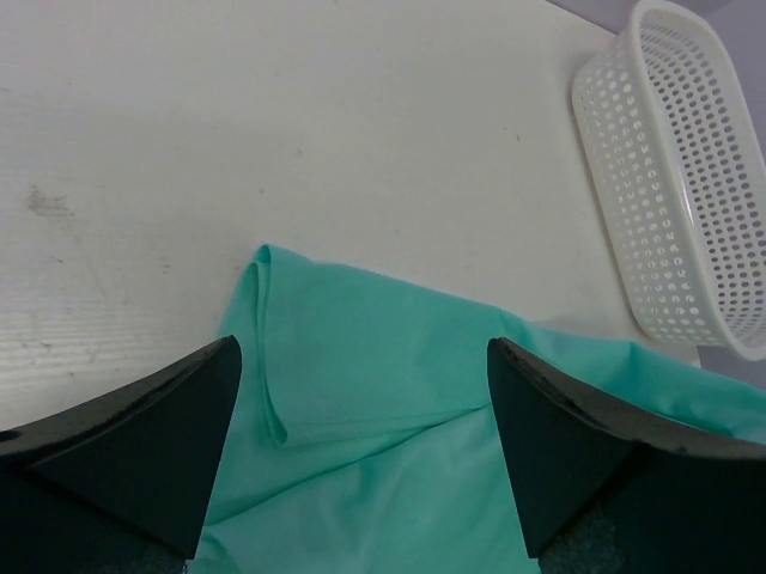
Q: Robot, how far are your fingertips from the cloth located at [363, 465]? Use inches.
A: The fingertips are 6 inches from the cloth located at [363, 465].
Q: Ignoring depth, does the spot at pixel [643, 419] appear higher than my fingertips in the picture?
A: No.
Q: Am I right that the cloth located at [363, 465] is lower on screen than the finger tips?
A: Yes.
